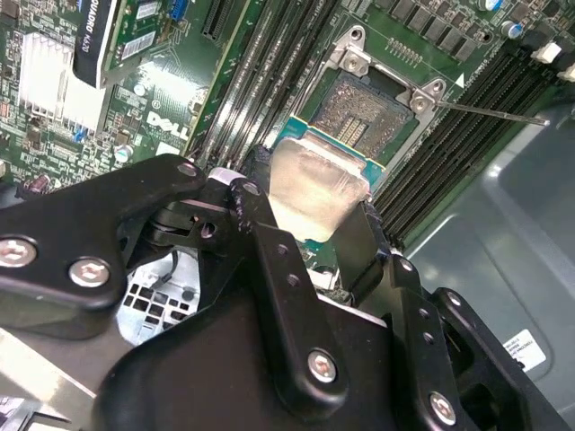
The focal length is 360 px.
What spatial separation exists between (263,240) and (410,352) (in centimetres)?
4.1

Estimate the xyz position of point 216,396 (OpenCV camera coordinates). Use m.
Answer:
(-0.011, 0.029, 0.055)

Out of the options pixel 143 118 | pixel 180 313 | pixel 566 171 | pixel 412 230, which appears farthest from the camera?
pixel 180 313

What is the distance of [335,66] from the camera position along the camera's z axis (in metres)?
0.194

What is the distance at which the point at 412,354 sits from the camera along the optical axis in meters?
0.077

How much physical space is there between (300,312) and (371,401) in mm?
22

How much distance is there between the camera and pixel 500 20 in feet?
0.593

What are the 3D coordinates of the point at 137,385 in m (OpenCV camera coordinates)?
(-0.022, 0.025, 0.051)

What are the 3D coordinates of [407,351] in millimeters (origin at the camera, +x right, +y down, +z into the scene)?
(27, 30, 78)

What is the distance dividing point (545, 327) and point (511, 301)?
0.070ft

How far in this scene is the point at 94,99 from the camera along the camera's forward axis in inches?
7.88

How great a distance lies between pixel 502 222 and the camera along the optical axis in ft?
0.670

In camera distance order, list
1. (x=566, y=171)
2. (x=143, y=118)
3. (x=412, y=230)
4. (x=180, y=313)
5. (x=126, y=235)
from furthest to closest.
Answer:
1. (x=180, y=313)
2. (x=412, y=230)
3. (x=143, y=118)
4. (x=566, y=171)
5. (x=126, y=235)

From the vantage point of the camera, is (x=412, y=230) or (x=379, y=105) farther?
(x=412, y=230)

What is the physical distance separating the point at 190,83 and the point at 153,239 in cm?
13.4

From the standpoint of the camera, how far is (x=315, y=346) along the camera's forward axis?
0.065 meters

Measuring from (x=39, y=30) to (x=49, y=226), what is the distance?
0.595ft

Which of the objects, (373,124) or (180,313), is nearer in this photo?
(373,124)

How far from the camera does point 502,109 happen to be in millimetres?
205

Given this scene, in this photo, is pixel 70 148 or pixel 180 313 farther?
pixel 180 313

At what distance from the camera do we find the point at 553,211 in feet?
0.593

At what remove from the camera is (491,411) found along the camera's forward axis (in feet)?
0.288

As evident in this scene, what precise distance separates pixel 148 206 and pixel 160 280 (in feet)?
0.778
